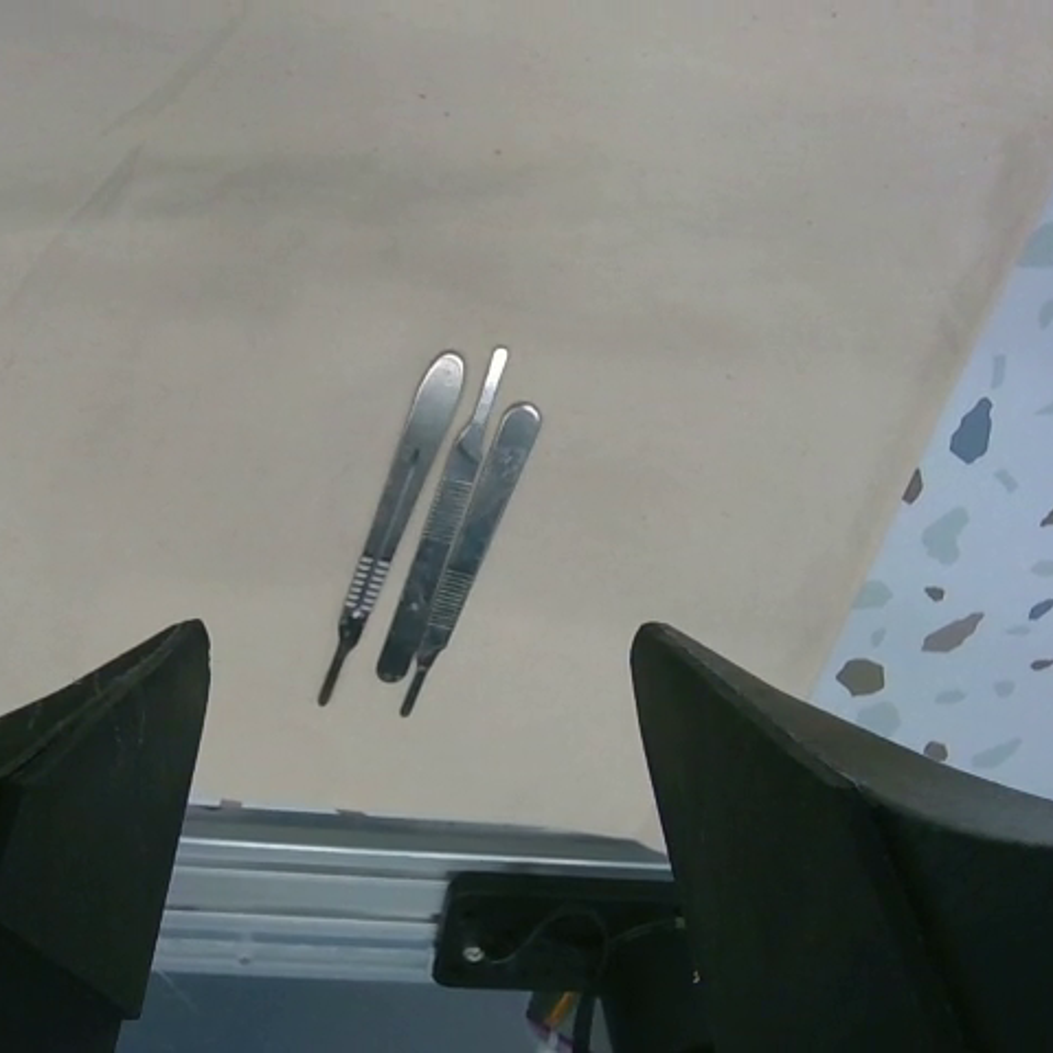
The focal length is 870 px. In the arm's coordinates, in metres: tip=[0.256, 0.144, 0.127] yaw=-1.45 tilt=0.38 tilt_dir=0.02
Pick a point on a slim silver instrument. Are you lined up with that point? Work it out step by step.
Slim silver instrument: pixel (466, 455)
Spot straight below the gripper: (409, 409)
Gap right in the picture ≈ 0.016 m
Gap up in the picture ≈ -0.015 m
Picture right, in the arm's axes = (cos(yaw), sin(yaw)) = (cos(-1.45), sin(-1.45)) = (0.121, -0.993)
Picture up, in the arm's axes = (-sin(yaw), cos(yaw)) = (0.993, 0.121)
Move = gap right * picture right + gap up * picture up = 0.016 * (0.121, -0.993) + (-0.015) * (0.993, 0.121) = (-0.013, -0.018) m
Goal = tip + move = (0.256, 0.144) + (-0.013, -0.018) = (0.243, 0.126) m
Length of the move = sqrt((-0.013)^2 + (-0.018)^2) = 0.022 m
Lined up (within 0.02 m)? 0.022 >= 0.02, so no
